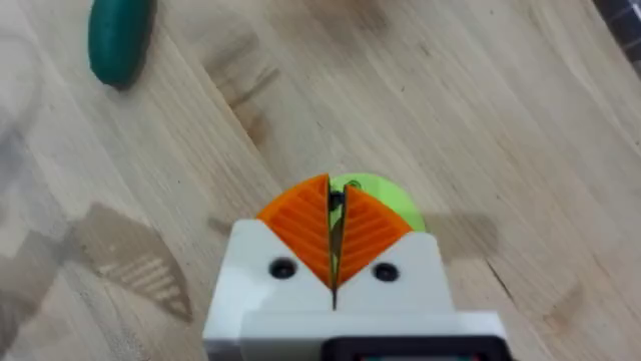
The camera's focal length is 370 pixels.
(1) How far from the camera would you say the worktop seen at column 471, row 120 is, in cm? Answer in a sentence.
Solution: In this image, the depth of the worktop seen at column 471, row 120 is roughly 27.5 centimeters.
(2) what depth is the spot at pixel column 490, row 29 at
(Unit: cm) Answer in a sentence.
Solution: Along the camera's viewing axis, the spot at pixel column 490, row 29 is 28.8 centimeters out.
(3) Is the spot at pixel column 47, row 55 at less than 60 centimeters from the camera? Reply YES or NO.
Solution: YES
